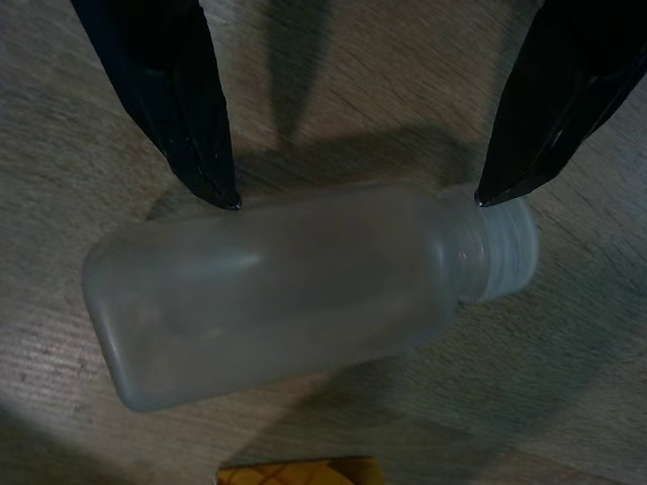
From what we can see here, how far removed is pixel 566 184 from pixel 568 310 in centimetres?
5.4

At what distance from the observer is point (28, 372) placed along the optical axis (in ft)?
0.450

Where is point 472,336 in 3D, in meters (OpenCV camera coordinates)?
(0.060, 0.036, 0.166)

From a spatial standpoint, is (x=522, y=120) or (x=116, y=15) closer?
(x=116, y=15)

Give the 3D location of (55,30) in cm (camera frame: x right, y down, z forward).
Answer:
(-7.8, -6.3, 11.7)

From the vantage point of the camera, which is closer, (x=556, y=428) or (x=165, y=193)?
(x=165, y=193)

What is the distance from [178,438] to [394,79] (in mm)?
151

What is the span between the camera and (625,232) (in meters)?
0.169

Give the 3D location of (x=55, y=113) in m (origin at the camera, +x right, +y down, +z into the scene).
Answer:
(-0.081, -0.041, 0.122)

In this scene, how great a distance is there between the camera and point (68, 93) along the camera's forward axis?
12.1cm

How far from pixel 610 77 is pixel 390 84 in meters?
0.081

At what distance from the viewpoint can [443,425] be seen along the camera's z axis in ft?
0.578

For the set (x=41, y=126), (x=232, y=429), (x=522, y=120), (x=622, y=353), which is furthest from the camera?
(x=622, y=353)

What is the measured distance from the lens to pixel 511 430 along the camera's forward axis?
184 millimetres

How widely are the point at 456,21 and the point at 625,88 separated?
0.086 metres

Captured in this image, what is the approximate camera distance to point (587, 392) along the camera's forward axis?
0.607 ft

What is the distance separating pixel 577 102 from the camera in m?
0.071

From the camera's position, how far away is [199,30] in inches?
2.89

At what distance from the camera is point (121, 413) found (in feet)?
0.478

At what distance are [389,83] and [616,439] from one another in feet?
0.650

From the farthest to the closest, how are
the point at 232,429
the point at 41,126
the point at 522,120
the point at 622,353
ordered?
the point at 622,353, the point at 232,429, the point at 41,126, the point at 522,120

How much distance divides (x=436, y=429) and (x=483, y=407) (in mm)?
23

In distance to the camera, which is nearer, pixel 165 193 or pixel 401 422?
pixel 165 193
